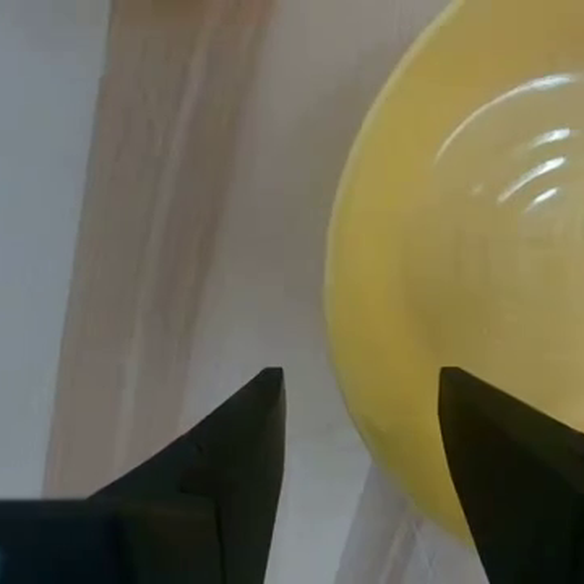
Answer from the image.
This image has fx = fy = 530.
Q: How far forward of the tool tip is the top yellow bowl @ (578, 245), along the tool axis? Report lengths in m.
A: 0.028 m
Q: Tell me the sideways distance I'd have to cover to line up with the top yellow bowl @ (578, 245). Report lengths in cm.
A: Right 5.4 cm
